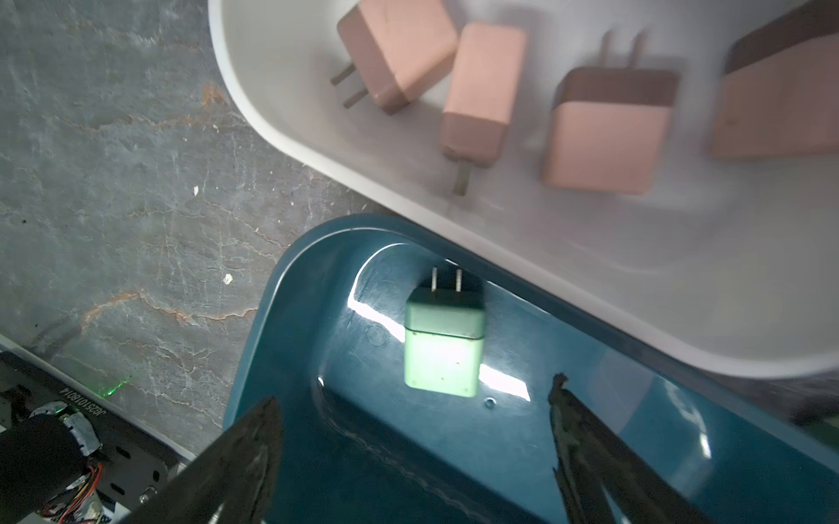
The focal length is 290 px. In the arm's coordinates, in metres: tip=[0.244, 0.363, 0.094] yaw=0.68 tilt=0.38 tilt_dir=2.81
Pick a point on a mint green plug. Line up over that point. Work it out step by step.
Mint green plug: at (444, 313)
Where the gripper would land: (439, 342)
Offset right in the image ≈ 0.001 m
Offset up in the image ≈ 0.014 m
Image right, in the arm's axes = (cos(yaw), sin(yaw)) = (cos(0.68), sin(0.68)) = (0.778, 0.629)
Image up, in the arm's axes = (-sin(yaw), cos(yaw)) = (-0.629, 0.778)
Move = offset right × image right + offset up × image up = 0.001 × (0.778, 0.629) + 0.014 × (-0.629, 0.778) = (-0.008, 0.012) m
Goal = tip + move = (0.244, 0.363) + (-0.008, 0.012) = (0.236, 0.375) m
Distance to move = √((-0.008)² + 0.012²) = 0.014 m
Lined up already (within 0.02 m)? 0.014 < 0.02, so yes
